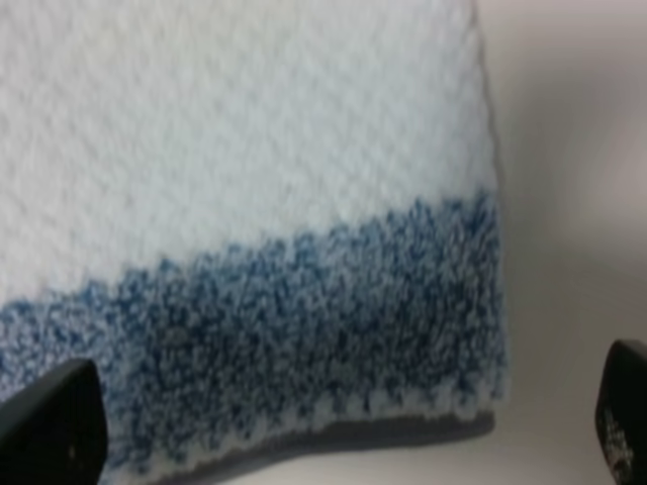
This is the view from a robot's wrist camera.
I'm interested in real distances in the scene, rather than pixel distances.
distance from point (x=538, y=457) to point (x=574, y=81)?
~11 cm
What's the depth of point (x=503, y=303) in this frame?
~17 cm
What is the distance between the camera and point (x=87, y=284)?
~15 cm
